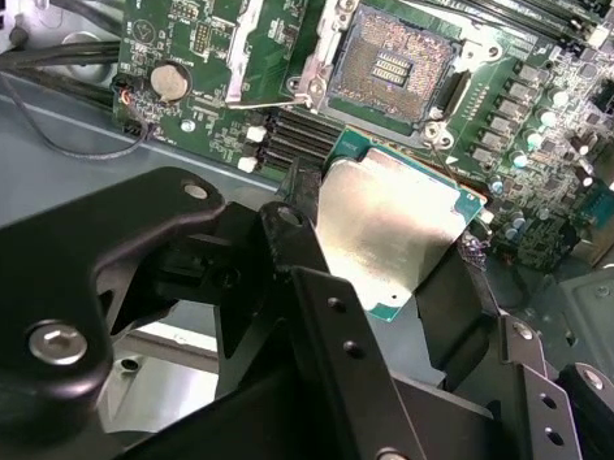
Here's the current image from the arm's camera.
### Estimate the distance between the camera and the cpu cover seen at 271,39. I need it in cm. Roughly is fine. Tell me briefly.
It's roughly 28 centimetres from the lens.

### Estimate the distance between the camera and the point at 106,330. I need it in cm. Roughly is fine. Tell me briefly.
It's roughly 7 centimetres from the lens.

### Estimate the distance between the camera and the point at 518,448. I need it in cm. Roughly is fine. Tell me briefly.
It's roughly 8 centimetres from the lens.

